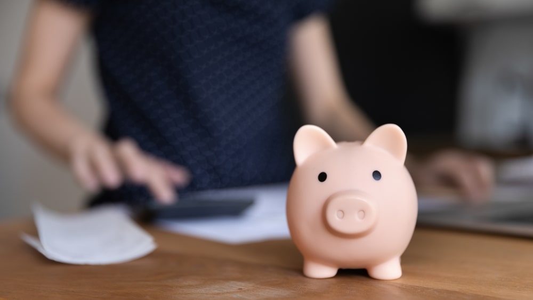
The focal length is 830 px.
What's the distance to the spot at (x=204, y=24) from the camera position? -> 119.6 cm.
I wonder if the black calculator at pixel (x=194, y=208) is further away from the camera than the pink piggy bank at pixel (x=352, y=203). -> Yes.
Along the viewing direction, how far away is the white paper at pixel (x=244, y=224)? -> 93.3 cm.
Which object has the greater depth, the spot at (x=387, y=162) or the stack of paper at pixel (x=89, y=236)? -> The stack of paper at pixel (x=89, y=236).
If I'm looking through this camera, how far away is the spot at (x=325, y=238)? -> 68.1 cm.
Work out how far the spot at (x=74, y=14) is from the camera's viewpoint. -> 120.7 cm.
